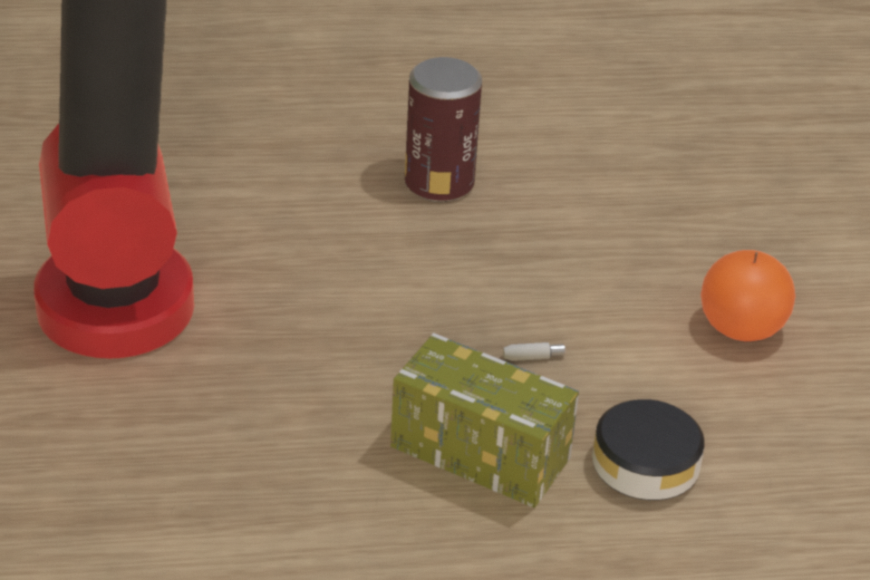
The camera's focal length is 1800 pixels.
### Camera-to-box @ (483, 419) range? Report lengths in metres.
Roughly 1.35 m.

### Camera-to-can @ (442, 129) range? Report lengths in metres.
Roughly 1.62 m.

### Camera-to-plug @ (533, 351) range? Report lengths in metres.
Roughly 1.50 m.

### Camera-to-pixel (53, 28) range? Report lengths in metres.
Roughly 1.87 m.

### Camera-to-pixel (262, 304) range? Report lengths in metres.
Roughly 1.55 m.

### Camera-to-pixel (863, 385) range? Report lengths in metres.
Roughly 1.50 m.

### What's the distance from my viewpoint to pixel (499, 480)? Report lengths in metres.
1.38 m from the camera.

